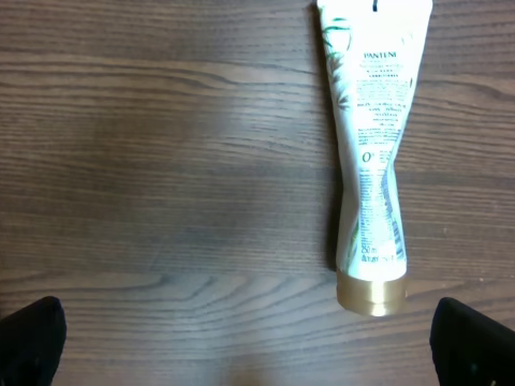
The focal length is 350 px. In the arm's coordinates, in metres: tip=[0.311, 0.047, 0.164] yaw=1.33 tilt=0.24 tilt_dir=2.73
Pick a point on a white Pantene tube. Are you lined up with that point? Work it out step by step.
White Pantene tube: at (373, 31)
Going straight down, the gripper lands at: (232, 189)
Offset right in the image ≈ 0.090 m
Offset up in the image ≈ 0.109 m
Image right, in the arm's axes = (cos(yaw), sin(yaw)) = (cos(1.33), sin(1.33)) = (0.238, 0.971)
Image up, in the arm's axes = (-sin(yaw), cos(yaw)) = (-0.971, 0.238)
Move = offset right × image right + offset up × image up = 0.090 × (0.238, 0.971) + 0.109 × (-0.971, 0.238) = (-0.084, 0.113) m
Target = tip + move = (0.311, 0.047) + (-0.084, 0.113) = (0.227, 0.160) m
Length of the move = √((-0.084)² + 0.113²) = 0.141 m
Lined up (within 0.02 m)? 0.141 ≥ 0.02, so no
